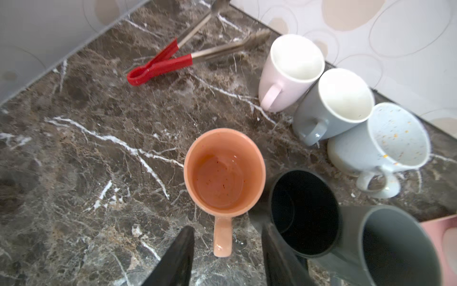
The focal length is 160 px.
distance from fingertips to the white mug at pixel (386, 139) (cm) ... 31.7
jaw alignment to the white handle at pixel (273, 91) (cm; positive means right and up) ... [6.5, 4.6]
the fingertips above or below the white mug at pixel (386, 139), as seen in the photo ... below
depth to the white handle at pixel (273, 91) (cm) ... 21.9
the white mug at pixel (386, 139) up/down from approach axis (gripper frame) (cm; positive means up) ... -2.9
